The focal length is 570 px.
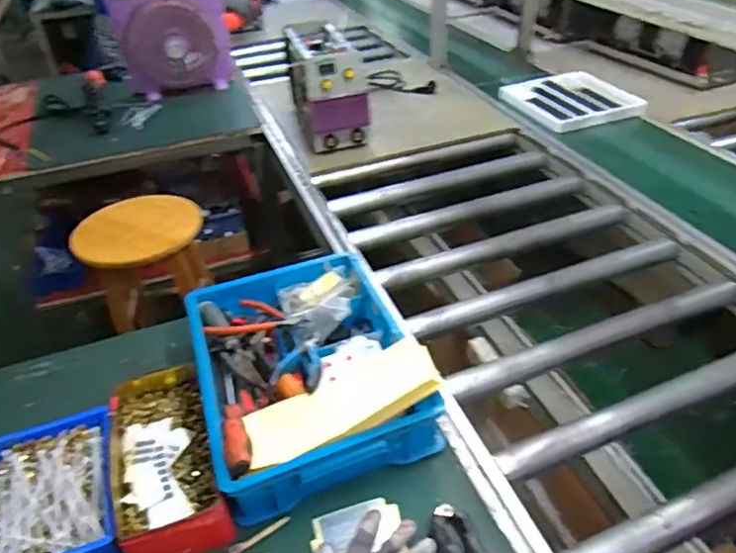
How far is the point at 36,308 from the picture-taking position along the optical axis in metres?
1.710

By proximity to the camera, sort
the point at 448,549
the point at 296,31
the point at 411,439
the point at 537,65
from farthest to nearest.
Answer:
1. the point at 537,65
2. the point at 296,31
3. the point at 411,439
4. the point at 448,549

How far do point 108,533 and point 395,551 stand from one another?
0.999 feet

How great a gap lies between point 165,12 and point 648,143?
138.6 centimetres

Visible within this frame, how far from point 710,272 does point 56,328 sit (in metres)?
1.767

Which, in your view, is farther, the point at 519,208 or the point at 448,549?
the point at 519,208

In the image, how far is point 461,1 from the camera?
2.570m

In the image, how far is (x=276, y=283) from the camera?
3.073 feet

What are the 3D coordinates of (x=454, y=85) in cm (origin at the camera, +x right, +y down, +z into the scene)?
(27.8, -61.1, 180.0)

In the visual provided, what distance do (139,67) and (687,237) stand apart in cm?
157.8

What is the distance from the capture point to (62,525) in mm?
630

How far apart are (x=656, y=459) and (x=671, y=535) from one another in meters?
1.098

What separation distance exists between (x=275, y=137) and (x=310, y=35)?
29.8 centimetres

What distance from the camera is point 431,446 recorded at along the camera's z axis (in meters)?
0.728

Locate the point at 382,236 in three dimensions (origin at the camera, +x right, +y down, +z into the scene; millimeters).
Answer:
(31, -85, 1209)

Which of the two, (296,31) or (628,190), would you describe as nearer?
(628,190)

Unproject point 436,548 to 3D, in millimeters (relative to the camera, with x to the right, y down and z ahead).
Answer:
(77, 304, 631)

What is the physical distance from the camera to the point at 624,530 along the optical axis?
2.252ft

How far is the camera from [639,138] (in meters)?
1.490

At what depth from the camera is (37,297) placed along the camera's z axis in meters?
1.698

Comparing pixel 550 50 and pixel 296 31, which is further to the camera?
pixel 550 50

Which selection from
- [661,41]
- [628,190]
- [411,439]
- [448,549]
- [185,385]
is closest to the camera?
[448,549]

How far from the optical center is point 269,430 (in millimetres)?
697
